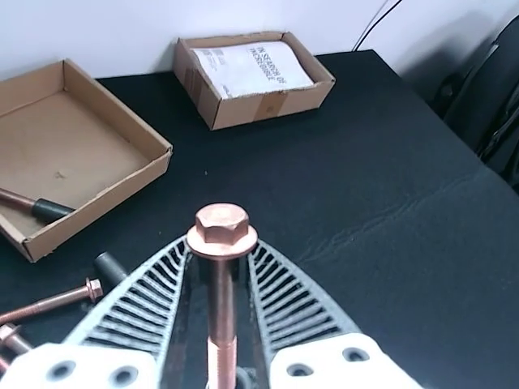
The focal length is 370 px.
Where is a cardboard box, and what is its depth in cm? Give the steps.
Pixel: (72, 154)
Edges: (8, 78), (104, 214)
Span in pixels = sqrt((104 - 8)^2 + (214 - 78)^2) = 166 px
Real span: about 15.8 cm
Depth = focal length * real span / span in pixels = 370 * 15.8 / 166 = 35.2 cm
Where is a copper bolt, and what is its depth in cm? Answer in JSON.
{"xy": [220, 284], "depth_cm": 11.6}
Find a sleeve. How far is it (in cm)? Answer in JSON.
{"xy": [109, 267], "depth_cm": 29.9}
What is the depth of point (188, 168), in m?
0.40
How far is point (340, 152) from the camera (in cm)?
50.3
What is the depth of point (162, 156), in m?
0.35
